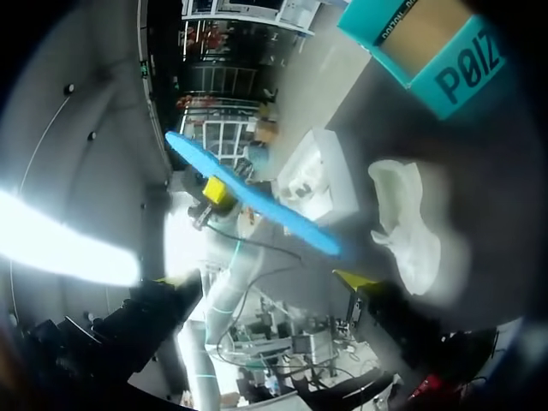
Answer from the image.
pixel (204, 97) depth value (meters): 2.9
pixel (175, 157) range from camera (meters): 4.7
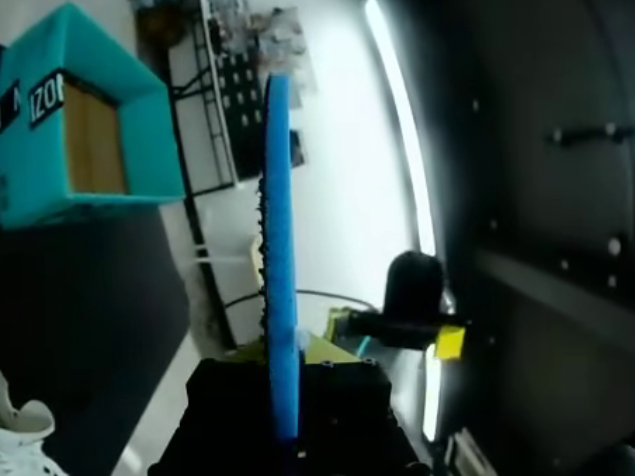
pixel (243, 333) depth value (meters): 3.3
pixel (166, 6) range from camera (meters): 2.1
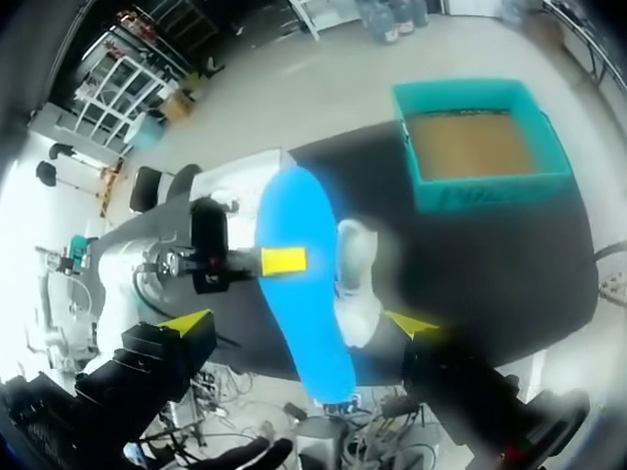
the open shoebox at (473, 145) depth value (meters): 0.5
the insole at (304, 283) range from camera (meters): 0.2
